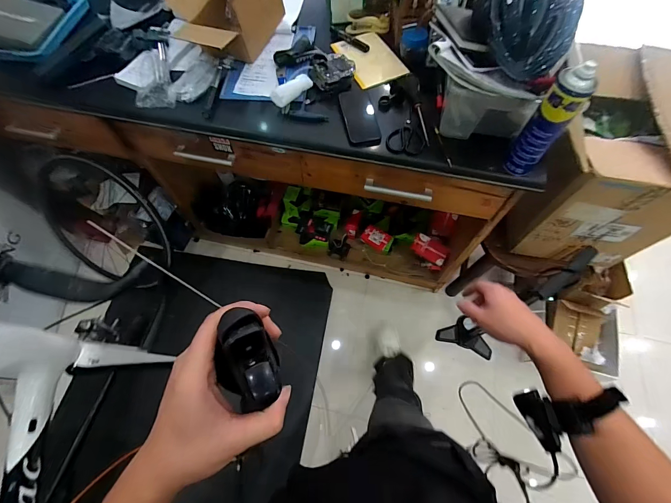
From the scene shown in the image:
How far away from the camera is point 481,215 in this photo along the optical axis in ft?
2.997

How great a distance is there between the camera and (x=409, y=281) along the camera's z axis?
1.468 m

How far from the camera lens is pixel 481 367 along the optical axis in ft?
4.579

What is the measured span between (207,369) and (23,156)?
1.495 metres

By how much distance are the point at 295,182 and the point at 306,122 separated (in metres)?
0.190

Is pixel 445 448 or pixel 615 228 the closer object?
pixel 445 448

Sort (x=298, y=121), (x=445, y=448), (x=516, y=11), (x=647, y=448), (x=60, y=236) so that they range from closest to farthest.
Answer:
(x=647, y=448), (x=445, y=448), (x=516, y=11), (x=298, y=121), (x=60, y=236)

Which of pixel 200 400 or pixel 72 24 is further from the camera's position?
pixel 72 24

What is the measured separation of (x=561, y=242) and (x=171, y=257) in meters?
1.489

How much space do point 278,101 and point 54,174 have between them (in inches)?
42.29

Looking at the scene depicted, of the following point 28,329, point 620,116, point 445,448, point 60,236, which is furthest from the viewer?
point 60,236

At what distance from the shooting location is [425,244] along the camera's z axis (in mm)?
1321

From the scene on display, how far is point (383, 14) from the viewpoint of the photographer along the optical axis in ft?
3.204

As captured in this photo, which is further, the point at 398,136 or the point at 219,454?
the point at 398,136

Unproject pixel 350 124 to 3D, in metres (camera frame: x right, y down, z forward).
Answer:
(0.037, -0.320, 0.807)

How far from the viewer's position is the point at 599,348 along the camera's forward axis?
1.269 meters

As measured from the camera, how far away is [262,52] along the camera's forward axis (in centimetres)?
93.8

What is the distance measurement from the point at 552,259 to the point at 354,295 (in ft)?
2.655

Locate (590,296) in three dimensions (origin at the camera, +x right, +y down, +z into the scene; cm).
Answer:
(96.7, 17.1, 121.9)

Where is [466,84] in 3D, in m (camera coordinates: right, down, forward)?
(0.262, -0.334, 0.644)

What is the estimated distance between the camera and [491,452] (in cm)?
63.1

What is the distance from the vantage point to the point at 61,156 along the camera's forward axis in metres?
1.272

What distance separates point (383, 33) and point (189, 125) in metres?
0.641
